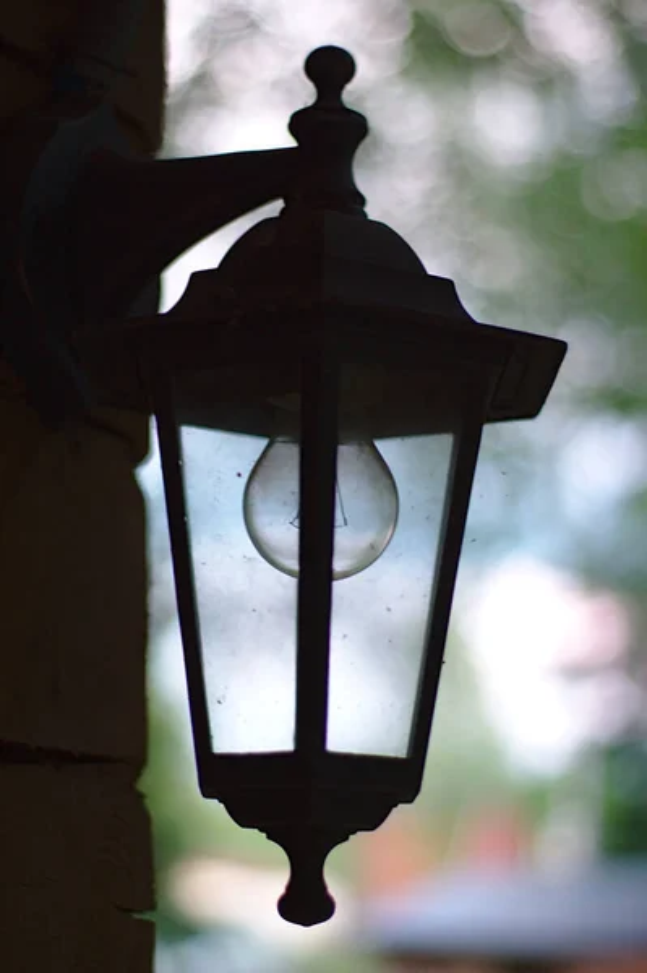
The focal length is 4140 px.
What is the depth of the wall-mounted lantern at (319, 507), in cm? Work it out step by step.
Opposite edges: (346, 52), (297, 923)
Actual size ≈ 33.7 cm
Size in the image = √((346 − 297)² + (923 − 52)²) = 872 px
Distance from the camera = focal length × actual size ÷ size in the image = 4140 × 33.7 ÷ 872 = 160.0 cm
